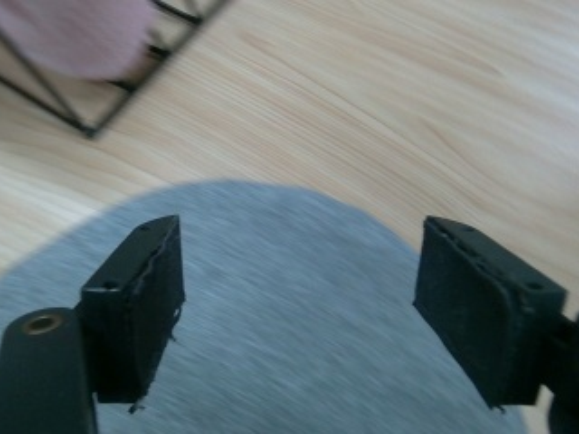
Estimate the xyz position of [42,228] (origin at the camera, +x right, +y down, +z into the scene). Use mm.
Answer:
(-116, 6, 177)

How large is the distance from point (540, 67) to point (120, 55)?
0.236m

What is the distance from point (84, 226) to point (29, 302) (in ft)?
0.124

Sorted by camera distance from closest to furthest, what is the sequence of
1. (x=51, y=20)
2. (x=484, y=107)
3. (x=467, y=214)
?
(x=51, y=20) → (x=467, y=214) → (x=484, y=107)

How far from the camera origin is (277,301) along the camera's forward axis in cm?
17.0

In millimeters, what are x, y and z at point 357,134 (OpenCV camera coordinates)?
(36, -44, 210)

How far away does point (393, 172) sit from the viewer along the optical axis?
0.204 m

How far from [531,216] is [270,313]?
0.138 m

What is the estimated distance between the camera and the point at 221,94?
0.699 feet

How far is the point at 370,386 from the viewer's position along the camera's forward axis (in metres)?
0.162

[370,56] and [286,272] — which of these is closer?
[286,272]

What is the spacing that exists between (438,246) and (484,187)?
12.7 centimetres

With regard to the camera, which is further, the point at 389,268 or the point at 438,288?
the point at 389,268

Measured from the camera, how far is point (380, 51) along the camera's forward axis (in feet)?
0.767

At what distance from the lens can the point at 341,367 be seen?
0.535ft

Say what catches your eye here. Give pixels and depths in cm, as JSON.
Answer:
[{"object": "grey hat", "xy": [292, 387], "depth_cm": 15.8}]

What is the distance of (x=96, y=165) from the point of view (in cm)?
19.1

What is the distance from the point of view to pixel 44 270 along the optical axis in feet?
0.527
